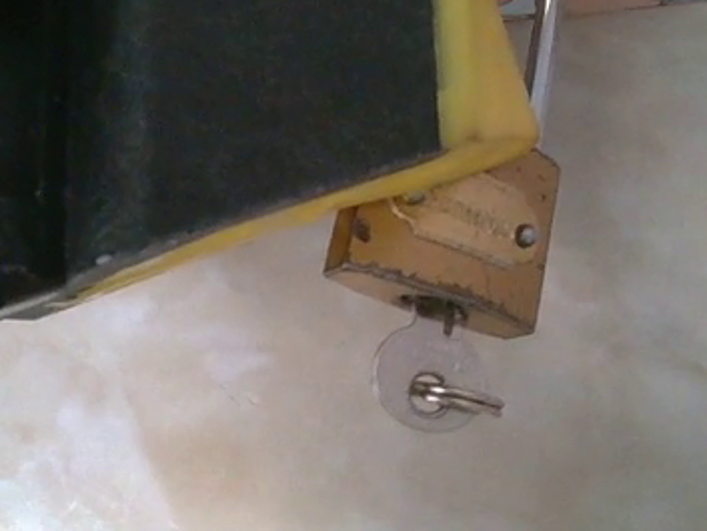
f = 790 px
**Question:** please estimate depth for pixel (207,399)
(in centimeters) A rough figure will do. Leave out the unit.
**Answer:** 17

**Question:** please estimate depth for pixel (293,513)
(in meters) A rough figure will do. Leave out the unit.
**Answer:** 0.16

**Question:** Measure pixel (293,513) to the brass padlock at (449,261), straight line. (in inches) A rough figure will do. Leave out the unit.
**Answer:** 3

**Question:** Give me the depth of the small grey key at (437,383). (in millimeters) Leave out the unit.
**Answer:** 108

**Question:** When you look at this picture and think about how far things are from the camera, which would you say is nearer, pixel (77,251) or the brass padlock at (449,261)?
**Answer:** pixel (77,251)

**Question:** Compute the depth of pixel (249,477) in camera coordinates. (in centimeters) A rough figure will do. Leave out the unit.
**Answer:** 17

